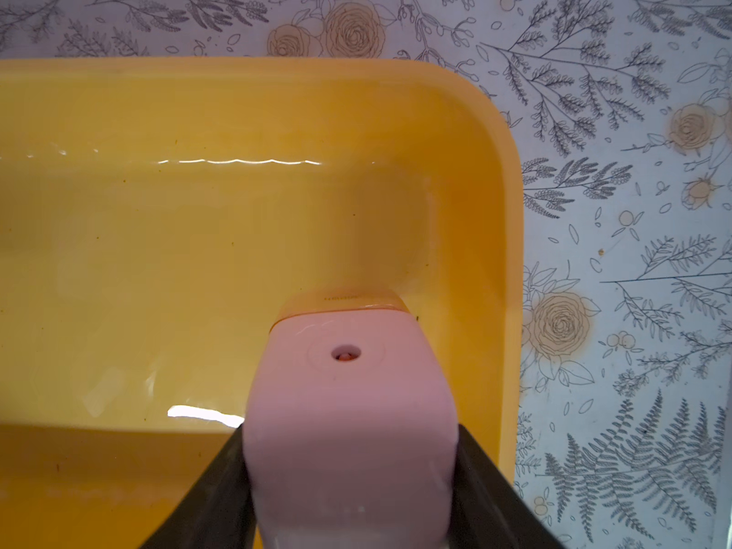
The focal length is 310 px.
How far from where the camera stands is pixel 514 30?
0.646ft

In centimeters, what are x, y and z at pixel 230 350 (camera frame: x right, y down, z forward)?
(-9.3, 4.8, 20.5)

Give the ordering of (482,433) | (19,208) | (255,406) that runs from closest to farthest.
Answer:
(255,406)
(482,433)
(19,208)

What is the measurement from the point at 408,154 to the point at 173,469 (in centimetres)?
25.5

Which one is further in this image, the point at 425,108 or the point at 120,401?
the point at 120,401

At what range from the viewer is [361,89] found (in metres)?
0.133

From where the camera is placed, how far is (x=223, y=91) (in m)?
0.131

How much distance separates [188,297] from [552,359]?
250mm

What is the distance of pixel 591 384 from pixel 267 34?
304 mm

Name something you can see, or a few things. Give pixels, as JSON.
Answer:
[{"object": "pink sharpener", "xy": [349, 403]}]

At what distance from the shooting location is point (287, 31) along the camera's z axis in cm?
18.8

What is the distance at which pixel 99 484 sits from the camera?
0.206m

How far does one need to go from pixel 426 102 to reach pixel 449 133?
0.021m

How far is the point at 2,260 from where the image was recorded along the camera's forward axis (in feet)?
0.617

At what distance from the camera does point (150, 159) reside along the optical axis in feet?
0.607

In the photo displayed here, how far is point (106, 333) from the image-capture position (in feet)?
0.649

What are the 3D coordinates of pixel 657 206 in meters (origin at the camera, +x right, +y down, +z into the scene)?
(0.189, -0.041, 0.214)

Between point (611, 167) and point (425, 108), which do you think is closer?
point (425, 108)
